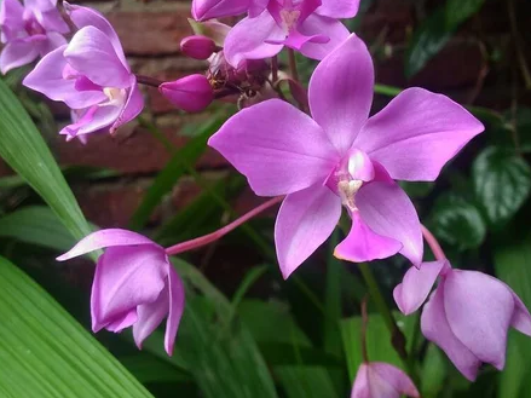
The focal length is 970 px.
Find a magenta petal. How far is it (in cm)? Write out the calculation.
Pixel: (417, 134)
Edges: (355, 145), (475, 119)
Size in the image = √((475 − 355)² + (145 − 119)²) = 123 px
True size ≈ 2.1 cm
Depth = focal length × true size ÷ size in the image = 970 × 2.1 ÷ 123 = 16.6 cm
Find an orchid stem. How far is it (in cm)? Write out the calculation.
Pixel: (221, 230)
Edges: (168, 254), (283, 199)
Size in the image = √((283 − 168)² + (254 − 199)²) = 127 px
True size ≈ 2.4 cm
Depth = focal length × true size ÷ size in the image = 970 × 2.4 ÷ 127 = 18.3 cm
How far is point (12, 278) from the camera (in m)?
0.20
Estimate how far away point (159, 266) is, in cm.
17.5
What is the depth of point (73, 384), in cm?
17.9
